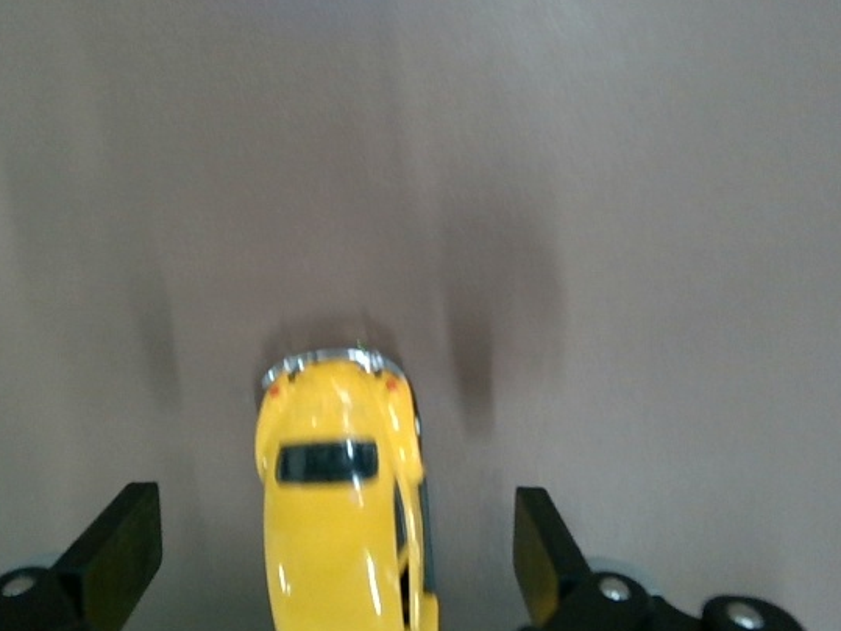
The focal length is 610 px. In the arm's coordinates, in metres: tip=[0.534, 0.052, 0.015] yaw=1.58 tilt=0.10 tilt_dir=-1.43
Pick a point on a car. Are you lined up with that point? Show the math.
Car: at (344, 527)
Going straight down, the gripper lands at: (343, 500)
Gap right in the image ≈ 0.003 m
Gap up in the image ≈ 0.002 m
Image right, in the arm's axes = (cos(yaw), sin(yaw)) = (cos(1.58), sin(1.58)) = (-0.009, 1.000)
Image up, in the arm's axes = (-sin(yaw), cos(yaw)) = (-1.000, -0.009)
Move = gap right × image right + gap up × image up = 0.003 × (-0.009, 1.000) + 0.002 × (-1.000, -0.009) = (-0.002, 0.003) m
Goal = tip + move = (0.534, 0.052) + (-0.002, 0.003) = (0.532, 0.055) m
Length of the move = √((-0.002)² + 0.003²) = 0.004 m
Lined up (within 0.02 m)? 0.004 < 0.02, so yes
